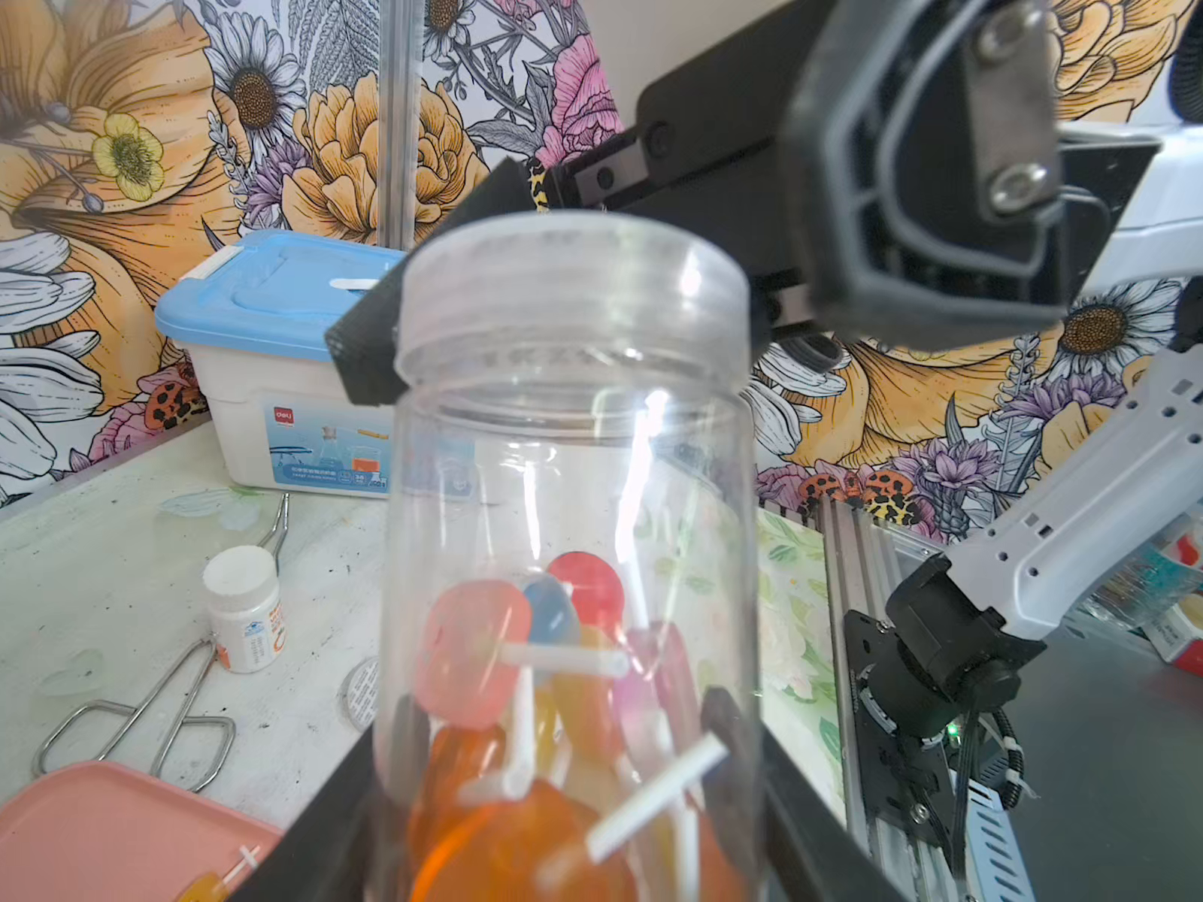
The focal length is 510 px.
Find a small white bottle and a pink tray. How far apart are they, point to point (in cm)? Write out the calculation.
Small white bottle: at (240, 574), depth ≈ 34.1 cm
Pink tray: at (99, 834), depth ≈ 28.4 cm
Gap across the image ≈ 13.0 cm
Depth gap = 34.1 − 28.4 = 5.7 cm
Straight-line distance = √(gap across the image² + depth gap²) = √(13.0² + 5.7²) = 14.2 cm
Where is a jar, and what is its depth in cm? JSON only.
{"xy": [565, 730], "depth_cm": 5.5}
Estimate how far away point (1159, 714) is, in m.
0.525
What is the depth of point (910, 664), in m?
0.412
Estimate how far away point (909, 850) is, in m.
0.371
